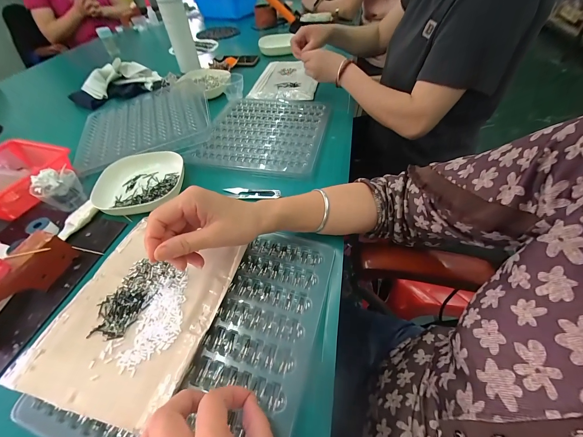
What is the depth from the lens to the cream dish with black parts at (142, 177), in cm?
44.4
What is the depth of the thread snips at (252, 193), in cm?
42.8
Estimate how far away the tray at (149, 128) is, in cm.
57.7
